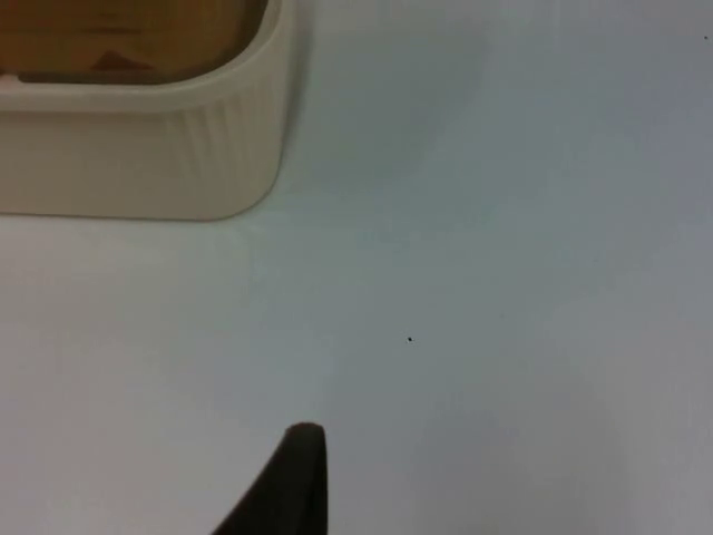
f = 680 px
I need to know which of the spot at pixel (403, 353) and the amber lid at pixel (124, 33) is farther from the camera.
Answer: spot at pixel (403, 353)
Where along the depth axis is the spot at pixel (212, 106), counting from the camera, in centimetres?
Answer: 39.1
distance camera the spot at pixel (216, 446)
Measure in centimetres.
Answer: 39.8
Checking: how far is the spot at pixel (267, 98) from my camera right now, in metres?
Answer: 0.428
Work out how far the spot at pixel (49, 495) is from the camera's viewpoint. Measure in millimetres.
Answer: 384
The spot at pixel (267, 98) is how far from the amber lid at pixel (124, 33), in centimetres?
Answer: 9.4
